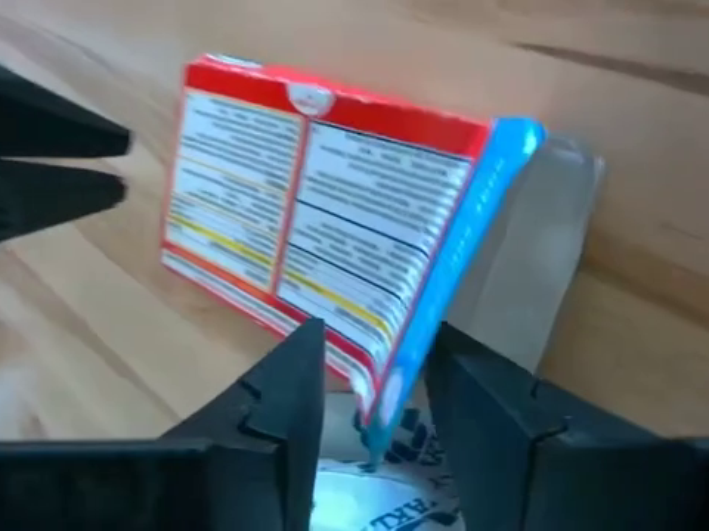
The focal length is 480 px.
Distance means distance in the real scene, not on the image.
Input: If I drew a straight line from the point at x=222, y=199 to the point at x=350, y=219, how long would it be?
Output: ~5.0cm
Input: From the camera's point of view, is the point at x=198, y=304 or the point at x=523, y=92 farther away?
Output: The point at x=198, y=304
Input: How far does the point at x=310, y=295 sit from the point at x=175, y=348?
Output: ~10.1cm
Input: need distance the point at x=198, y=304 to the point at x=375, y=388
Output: ~10.6cm
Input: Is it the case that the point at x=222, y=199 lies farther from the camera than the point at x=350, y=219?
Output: Yep
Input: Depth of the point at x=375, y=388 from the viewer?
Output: ~11.1cm
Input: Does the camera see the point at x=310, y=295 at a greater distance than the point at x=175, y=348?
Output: Nope
